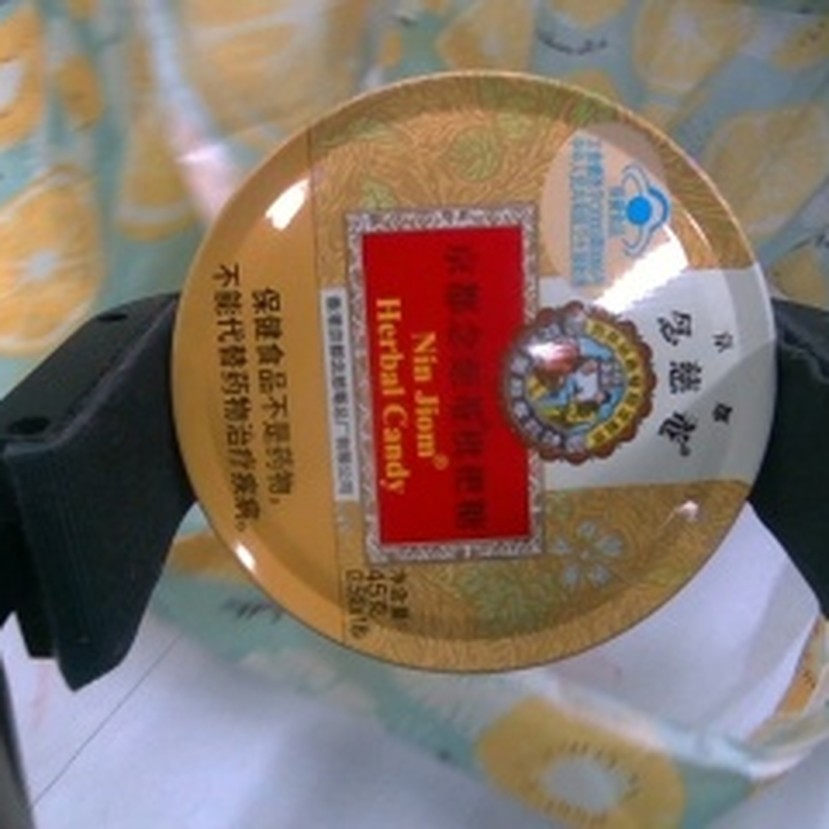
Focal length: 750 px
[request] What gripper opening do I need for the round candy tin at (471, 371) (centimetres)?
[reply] Around 6.3 cm
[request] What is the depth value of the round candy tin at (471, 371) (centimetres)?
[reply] Around 7.8 cm
